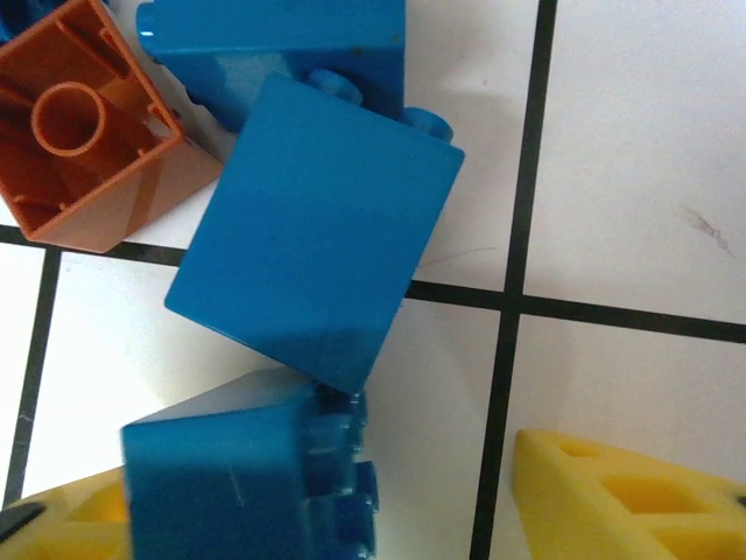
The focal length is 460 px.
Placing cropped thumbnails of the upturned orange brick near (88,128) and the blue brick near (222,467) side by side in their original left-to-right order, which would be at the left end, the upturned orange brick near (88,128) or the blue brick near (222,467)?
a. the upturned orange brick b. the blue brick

a.

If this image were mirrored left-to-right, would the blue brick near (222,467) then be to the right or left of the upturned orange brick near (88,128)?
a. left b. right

a.

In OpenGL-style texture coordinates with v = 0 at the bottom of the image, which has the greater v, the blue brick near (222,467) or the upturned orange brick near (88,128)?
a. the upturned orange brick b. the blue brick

a.

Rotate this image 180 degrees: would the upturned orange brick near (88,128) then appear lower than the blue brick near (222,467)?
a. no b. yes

b.

